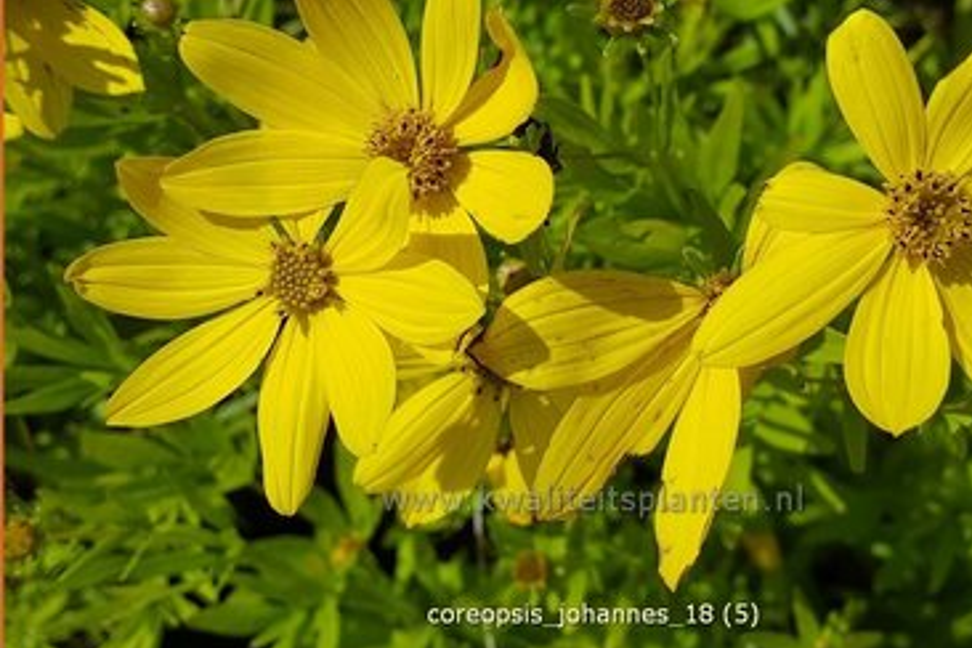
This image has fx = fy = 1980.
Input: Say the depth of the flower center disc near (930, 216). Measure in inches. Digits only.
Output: 8.2
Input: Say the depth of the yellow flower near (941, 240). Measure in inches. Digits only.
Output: 8.2
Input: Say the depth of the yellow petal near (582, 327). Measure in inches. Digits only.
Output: 8.1
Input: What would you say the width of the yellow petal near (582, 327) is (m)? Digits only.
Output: 0.012
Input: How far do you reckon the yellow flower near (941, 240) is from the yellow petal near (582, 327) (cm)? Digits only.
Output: 3.9
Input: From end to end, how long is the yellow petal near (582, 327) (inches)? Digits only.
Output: 1.0
